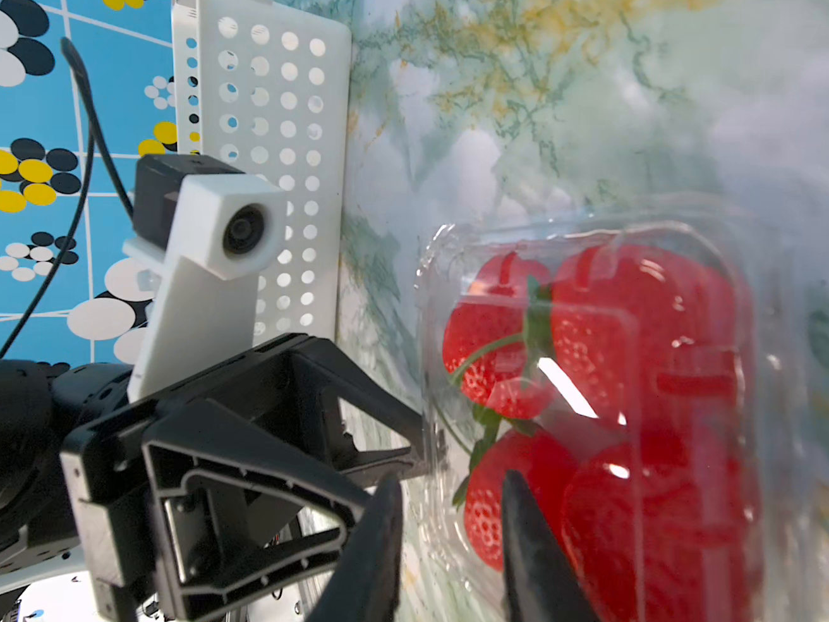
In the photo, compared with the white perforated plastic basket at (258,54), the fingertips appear lower.
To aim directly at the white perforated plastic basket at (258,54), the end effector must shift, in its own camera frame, up.
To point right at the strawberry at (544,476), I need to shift 2 cm right and 1 cm up.
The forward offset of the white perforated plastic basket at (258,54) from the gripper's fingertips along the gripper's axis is 19 cm.
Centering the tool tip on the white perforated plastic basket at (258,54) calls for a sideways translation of 10 cm left.
